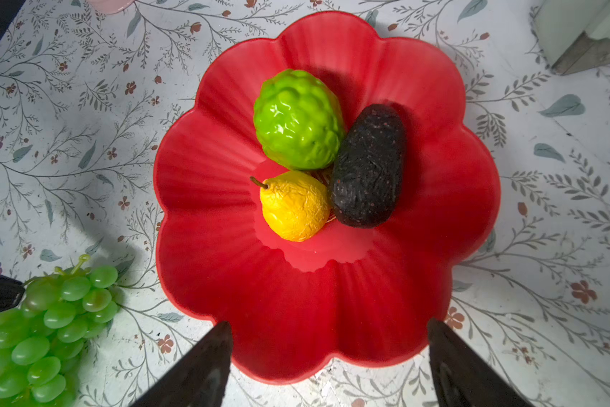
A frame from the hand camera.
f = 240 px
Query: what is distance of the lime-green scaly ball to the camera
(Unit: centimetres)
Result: 16.1 centimetres
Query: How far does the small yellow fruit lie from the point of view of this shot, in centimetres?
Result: 16.9 centimetres
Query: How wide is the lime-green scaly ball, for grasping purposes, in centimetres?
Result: 6.3 centimetres
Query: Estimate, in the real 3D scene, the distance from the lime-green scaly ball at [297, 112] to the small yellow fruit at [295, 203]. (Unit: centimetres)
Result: 5.8 centimetres
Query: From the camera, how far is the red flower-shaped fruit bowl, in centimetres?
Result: 18.5 centimetres
